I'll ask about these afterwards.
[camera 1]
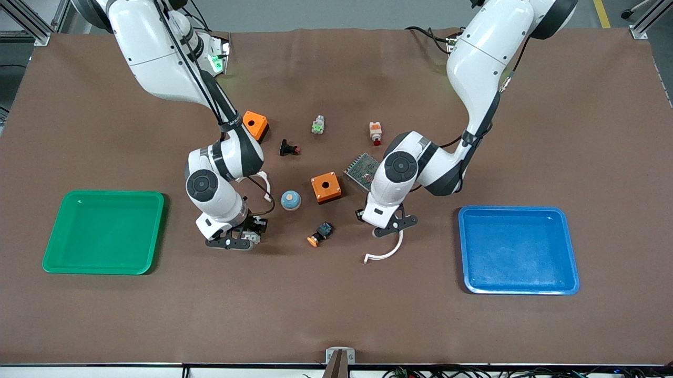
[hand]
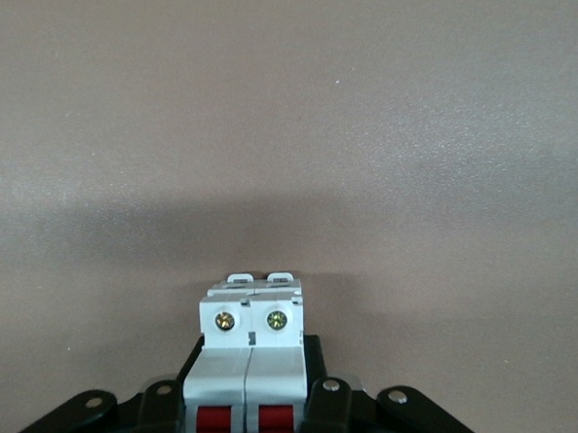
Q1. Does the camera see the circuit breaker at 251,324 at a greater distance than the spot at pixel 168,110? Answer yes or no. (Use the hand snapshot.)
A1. no

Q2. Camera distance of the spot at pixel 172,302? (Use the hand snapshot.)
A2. The depth is 17.1 cm.

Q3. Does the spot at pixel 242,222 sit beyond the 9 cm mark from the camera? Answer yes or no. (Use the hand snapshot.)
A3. yes

